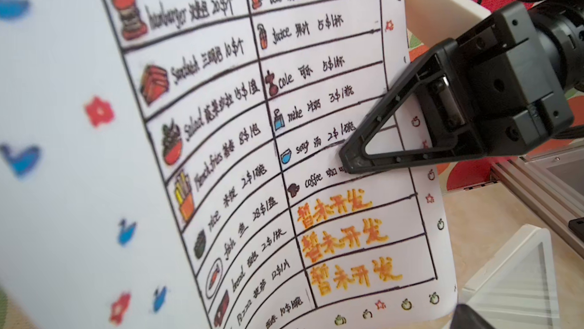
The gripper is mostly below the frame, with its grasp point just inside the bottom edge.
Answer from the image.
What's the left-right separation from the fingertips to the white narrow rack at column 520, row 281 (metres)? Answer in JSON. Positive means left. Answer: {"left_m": -0.161}
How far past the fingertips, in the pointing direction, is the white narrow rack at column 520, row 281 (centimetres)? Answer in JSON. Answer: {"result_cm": 9.4}
